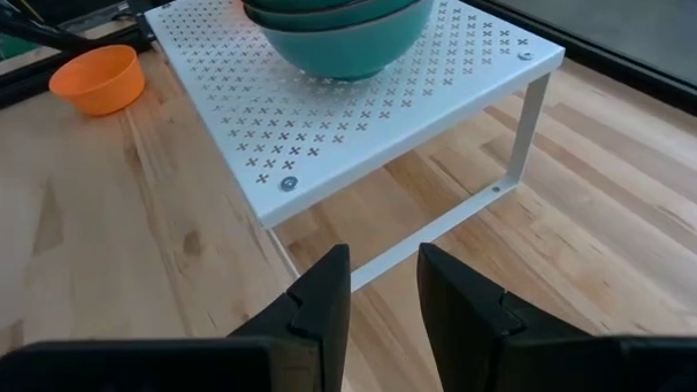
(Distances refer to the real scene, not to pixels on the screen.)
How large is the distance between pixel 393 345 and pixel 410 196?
0.140 m

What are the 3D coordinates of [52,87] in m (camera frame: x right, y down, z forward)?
(-0.406, -0.148, 0.504)

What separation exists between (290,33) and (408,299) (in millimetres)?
210

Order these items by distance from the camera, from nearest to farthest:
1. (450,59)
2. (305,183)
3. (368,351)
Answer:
(305,183), (450,59), (368,351)

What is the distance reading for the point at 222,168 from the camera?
1.383ft

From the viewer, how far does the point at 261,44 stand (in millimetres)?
306

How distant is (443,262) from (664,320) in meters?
0.265

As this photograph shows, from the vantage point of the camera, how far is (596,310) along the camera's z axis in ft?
0.860

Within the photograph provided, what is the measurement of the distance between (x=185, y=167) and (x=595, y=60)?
1.606ft

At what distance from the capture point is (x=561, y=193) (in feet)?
1.073

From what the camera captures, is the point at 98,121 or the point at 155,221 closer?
the point at 155,221

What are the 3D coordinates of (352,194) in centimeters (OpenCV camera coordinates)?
(0.4, -0.1, 36.7)

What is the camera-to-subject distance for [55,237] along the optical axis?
0.398 metres

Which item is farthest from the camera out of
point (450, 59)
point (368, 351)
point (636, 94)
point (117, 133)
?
point (117, 133)

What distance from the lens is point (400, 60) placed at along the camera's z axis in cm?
25.5

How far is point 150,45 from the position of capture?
25.21 inches

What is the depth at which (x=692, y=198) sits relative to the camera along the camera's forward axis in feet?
0.990

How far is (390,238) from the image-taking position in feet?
1.085

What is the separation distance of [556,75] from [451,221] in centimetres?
24.3

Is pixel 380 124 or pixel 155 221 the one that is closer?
pixel 380 124

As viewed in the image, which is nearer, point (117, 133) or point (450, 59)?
point (450, 59)

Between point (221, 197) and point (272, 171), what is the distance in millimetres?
211

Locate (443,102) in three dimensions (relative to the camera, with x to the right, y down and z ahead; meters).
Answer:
(0.057, -0.056, 0.220)
